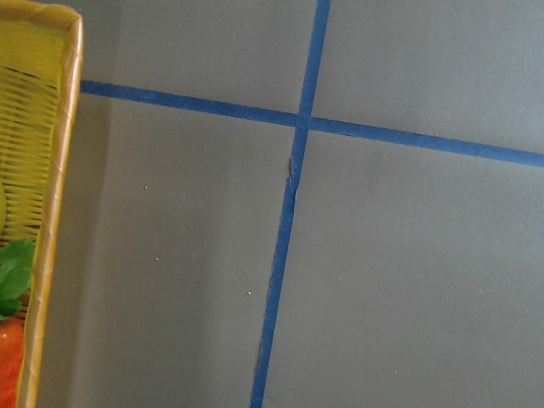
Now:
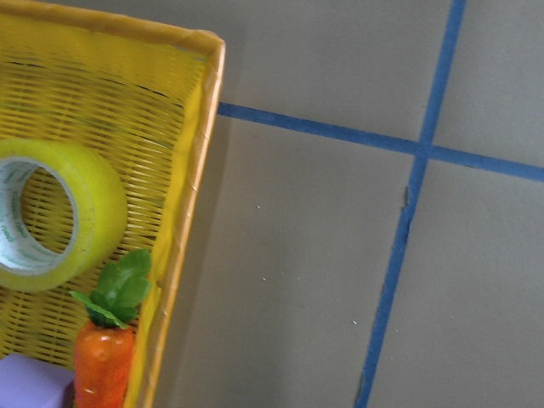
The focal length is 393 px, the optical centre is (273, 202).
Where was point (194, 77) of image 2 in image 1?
[58, 55]
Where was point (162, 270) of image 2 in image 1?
[36, 257]
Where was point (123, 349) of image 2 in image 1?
[8, 343]
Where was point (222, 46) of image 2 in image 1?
[79, 20]
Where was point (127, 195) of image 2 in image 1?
[4, 183]
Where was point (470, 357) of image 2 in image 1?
[360, 316]
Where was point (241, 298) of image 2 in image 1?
[136, 281]
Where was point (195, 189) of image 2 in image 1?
[60, 170]
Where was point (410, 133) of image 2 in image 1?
[290, 106]
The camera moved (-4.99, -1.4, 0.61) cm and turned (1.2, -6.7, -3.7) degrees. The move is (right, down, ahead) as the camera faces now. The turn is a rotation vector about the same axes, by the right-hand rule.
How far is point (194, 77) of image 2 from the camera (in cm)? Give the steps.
In image 1: (58, 55)
Lens distortion: small
Without the rotation = (58, 55) rotated by (-1.2, 6.7, 3.7) degrees = (125, 60)
Shift in x = 125 − 194 = -69 px
Pixels from centre = 125 − 273 = -148 px
Depth = (focal length × move right − pixels from centre × move ahead) / shift = (393 × (-4.99) − (-148) × 0.61) / (-69) = (-1961.07 − (-90.28)) / (-69) = -1870.79 / (-69) = 27.1 cm
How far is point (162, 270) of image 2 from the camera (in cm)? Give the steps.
In image 1: (36, 257)
Lens distortion: small
Without the rotation = (36, 257) rotated by (-1.2, 6.7, 3.7) degrees = (91, 249)
Shift in x = 91 − 162 = -71 px
Pixels from centre = 91 − 273 = -182 px
Depth = (focal length × move right − pixels from centre × move ahead) / shift = (393 × (-4.99) − (-182) × 0.61) / (-71) = (-1961.07 − (-111.02)) / (-71) = -1850.05 / (-71) = 26.1 cm
